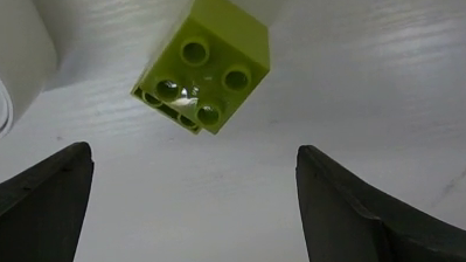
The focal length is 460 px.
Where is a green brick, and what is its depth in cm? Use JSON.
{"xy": [204, 73], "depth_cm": 14.8}
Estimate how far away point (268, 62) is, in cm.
15.0
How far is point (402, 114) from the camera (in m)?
0.190
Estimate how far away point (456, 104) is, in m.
0.186
